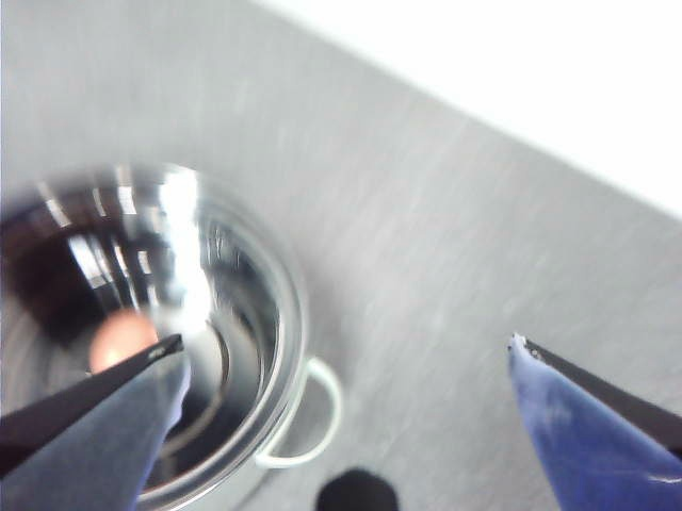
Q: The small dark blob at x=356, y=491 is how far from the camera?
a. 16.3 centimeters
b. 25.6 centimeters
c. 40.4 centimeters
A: c
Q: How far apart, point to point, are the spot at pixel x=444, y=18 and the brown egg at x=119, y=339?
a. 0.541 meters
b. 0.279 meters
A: a
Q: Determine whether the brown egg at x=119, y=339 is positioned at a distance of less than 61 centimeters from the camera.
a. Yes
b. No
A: a
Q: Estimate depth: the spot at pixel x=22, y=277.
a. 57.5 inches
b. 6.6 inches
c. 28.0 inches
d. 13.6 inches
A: d
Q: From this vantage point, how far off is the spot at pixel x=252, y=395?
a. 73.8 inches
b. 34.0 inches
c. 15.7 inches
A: c
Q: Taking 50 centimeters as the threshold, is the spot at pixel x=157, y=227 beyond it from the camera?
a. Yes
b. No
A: b
